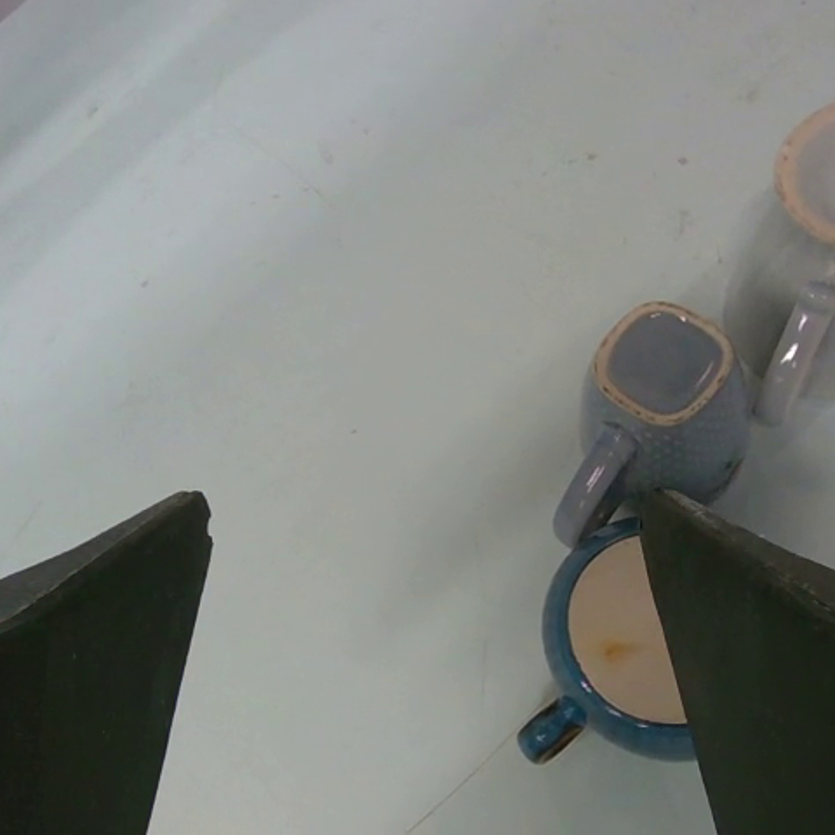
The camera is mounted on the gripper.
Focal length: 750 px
Are both of these false from the camera's view: 'the smaller grey-blue mug located at x=663, y=404 is left of the gripper' and 'the gripper is right of the smaller grey-blue mug located at x=663, y=404'?
Answer: Yes.
Is the blue mug located at x=607, y=656's pixel x-coordinate greater than half the image width?
Answer: Yes.
To bring the smaller grey-blue mug located at x=663, y=404 to the middle of the view, should the image content be dragged left or right?
Answer: Left.
